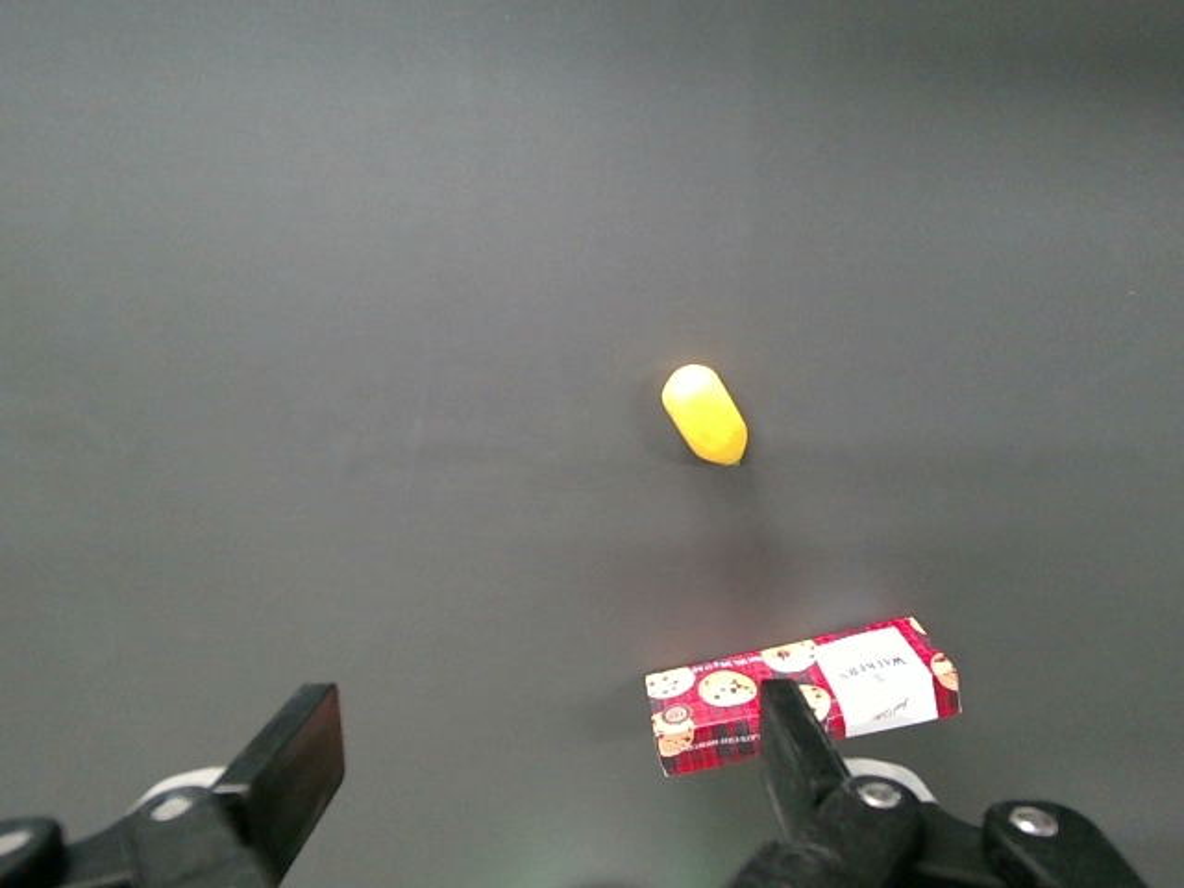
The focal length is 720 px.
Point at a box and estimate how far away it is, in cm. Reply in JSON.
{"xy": [870, 679], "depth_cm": 55.3}
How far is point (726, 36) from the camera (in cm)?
51.5
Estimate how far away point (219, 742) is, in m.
0.660
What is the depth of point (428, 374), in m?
0.574
